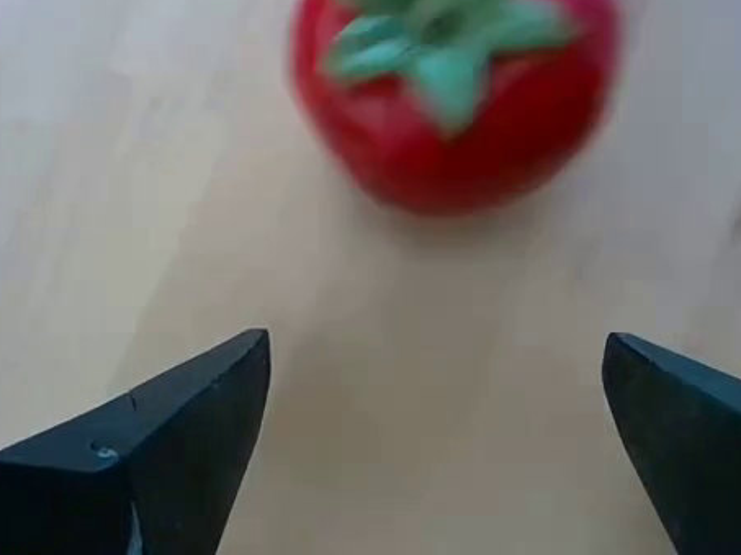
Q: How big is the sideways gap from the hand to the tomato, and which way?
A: right 0.003 meters
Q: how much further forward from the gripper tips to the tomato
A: 0.008 meters
